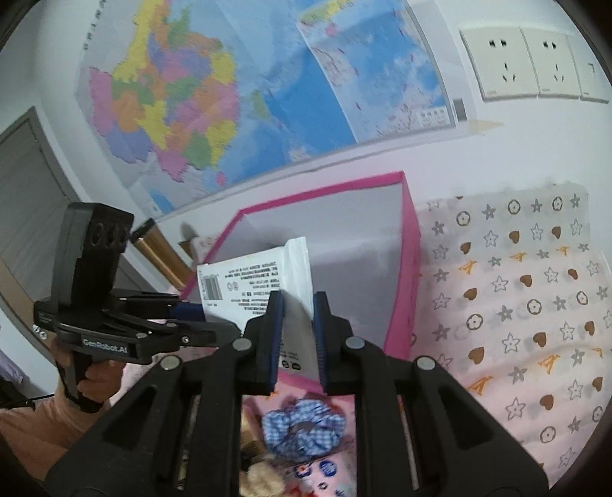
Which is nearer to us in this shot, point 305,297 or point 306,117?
point 305,297
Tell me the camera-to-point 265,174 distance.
38.7 cm
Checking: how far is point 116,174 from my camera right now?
62.8 cm
